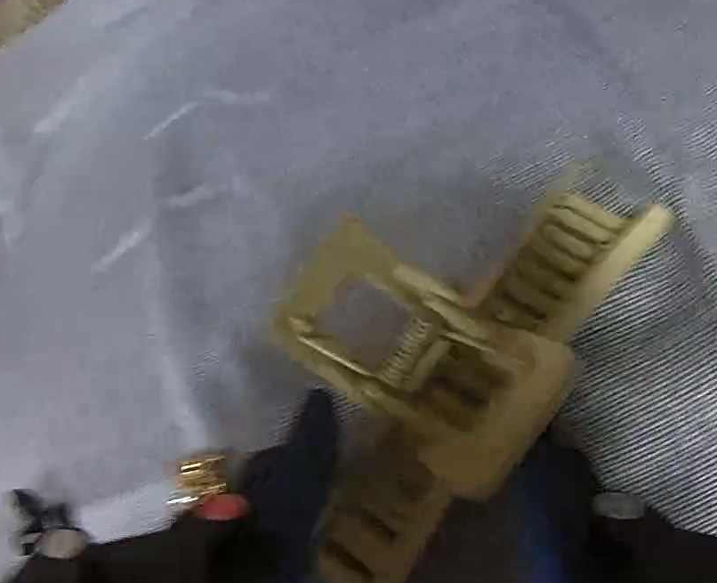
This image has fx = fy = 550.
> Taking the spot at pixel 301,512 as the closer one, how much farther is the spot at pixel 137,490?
That's about 9.5cm.
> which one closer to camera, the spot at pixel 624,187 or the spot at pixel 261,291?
The spot at pixel 624,187 is closest.
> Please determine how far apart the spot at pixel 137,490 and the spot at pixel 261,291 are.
Around 8.8cm, point to point.
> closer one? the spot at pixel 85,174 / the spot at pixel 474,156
The spot at pixel 474,156 is nearer the lens.
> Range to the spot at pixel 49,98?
Somewhere near 40.9cm.
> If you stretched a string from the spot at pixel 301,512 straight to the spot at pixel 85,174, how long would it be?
The distance is about 30.0cm.
